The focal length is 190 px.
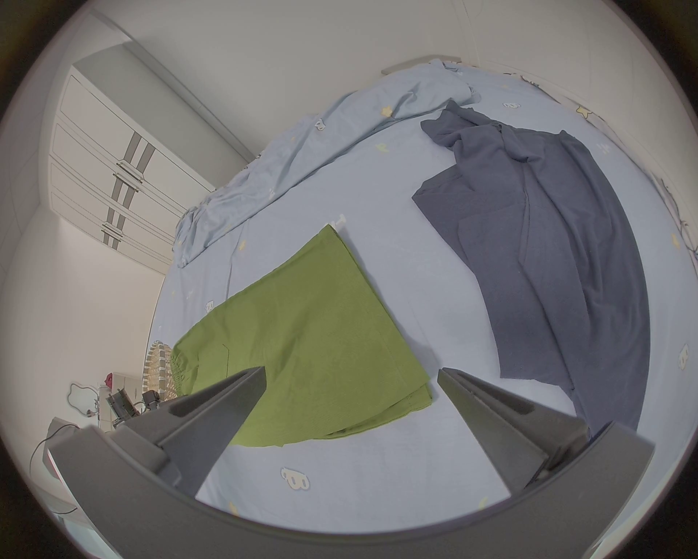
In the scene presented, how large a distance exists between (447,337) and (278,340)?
227 mm

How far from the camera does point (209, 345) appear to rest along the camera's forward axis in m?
0.32

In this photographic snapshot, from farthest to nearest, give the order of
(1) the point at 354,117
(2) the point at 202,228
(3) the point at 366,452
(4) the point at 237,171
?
(4) the point at 237,171 → (2) the point at 202,228 → (1) the point at 354,117 → (3) the point at 366,452

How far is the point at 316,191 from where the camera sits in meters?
0.41

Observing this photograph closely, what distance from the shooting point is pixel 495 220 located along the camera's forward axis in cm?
19.3

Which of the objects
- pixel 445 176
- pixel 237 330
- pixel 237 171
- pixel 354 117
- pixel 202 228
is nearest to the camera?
pixel 445 176

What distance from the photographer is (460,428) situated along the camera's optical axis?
0.453 ft

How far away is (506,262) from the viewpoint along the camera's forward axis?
172 mm

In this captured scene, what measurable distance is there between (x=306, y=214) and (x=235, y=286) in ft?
0.79

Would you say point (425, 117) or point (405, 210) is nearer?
point (405, 210)

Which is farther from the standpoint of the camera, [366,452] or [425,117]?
[425,117]

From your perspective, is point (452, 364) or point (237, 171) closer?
point (452, 364)

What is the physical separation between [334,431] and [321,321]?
137 mm

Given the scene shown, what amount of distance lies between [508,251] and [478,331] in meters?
0.10

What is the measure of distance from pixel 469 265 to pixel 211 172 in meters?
1.42

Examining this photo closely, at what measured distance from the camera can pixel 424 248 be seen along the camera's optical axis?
237mm

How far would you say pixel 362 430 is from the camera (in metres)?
0.17

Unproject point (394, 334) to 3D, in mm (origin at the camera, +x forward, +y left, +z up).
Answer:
(205, -52, -62)

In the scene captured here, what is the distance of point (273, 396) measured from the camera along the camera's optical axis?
0.737ft

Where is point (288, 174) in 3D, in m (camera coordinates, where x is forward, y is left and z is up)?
(0.474, 0.170, 0.295)

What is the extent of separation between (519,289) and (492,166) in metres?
0.19

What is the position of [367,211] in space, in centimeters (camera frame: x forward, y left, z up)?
(31.0, -3.3, 11.5)

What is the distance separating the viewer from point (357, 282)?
252 mm
